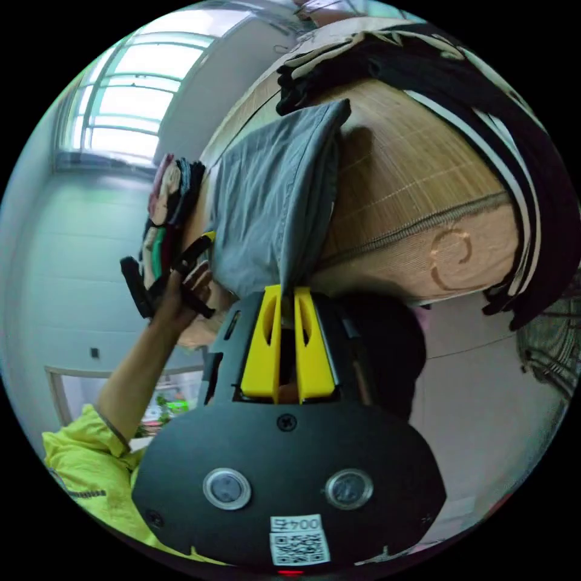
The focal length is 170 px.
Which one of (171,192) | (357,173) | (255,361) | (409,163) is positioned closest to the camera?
(255,361)

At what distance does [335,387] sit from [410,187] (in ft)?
0.603

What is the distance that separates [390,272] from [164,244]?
126.3 centimetres

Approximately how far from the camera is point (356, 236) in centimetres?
16.4

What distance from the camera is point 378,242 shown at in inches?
5.89

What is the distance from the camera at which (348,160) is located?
0.555 ft

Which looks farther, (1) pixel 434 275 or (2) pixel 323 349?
(1) pixel 434 275

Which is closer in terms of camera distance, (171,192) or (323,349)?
(323,349)

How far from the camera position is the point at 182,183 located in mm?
753

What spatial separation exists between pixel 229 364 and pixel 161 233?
1.265m

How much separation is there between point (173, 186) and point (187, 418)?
3.784 feet

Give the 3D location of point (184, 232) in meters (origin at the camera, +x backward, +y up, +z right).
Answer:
(-0.945, 0.421, -0.723)

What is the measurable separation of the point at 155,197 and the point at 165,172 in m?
0.179

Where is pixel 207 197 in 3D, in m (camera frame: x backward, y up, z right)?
(-0.655, 0.456, -0.400)

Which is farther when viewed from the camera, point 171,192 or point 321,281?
point 171,192

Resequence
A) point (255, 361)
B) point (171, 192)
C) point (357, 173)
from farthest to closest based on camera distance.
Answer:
point (171, 192)
point (357, 173)
point (255, 361)

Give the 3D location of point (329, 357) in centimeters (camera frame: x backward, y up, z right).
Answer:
(-7.2, -2.8, 1.6)

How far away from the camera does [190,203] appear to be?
838 mm

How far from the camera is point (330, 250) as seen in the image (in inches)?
7.27

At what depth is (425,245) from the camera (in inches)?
4.97

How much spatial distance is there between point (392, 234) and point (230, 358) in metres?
0.165

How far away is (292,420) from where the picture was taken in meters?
0.047

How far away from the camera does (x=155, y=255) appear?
0.851 metres
